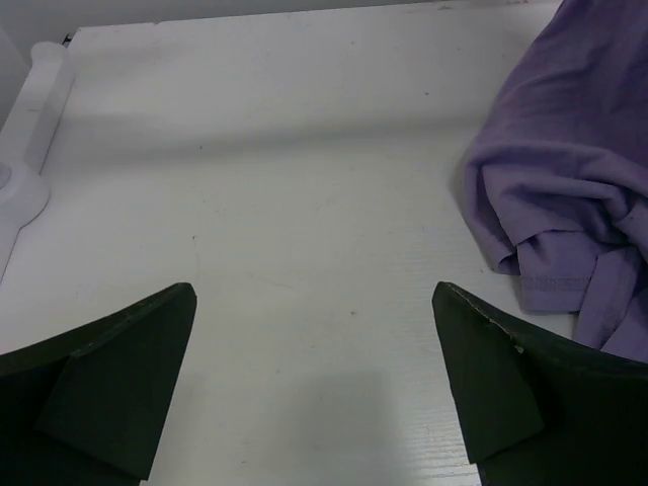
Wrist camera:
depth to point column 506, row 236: 24.5cm
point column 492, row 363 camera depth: 9.6cm
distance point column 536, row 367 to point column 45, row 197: 34.0cm
